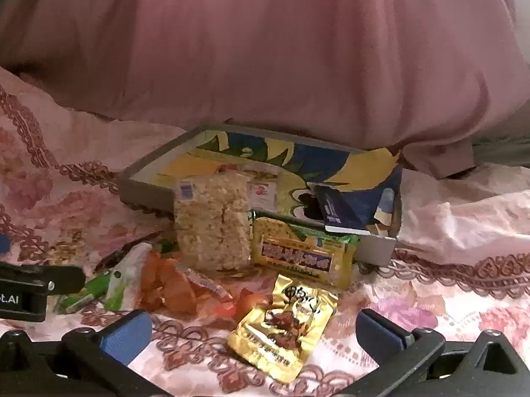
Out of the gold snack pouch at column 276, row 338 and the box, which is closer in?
the gold snack pouch
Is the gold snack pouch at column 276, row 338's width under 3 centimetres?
no
